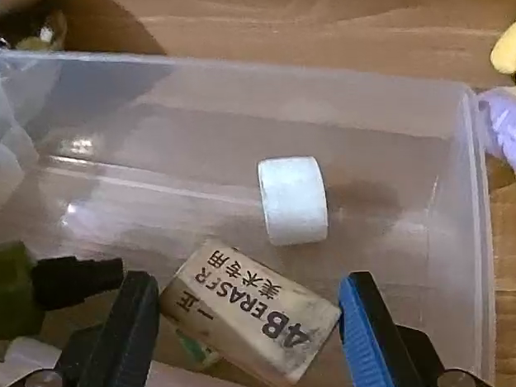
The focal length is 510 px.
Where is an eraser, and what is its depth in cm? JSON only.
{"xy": [248, 316], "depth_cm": 11.3}
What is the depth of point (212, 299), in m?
0.117
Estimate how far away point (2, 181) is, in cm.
27.7
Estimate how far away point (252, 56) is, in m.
0.341
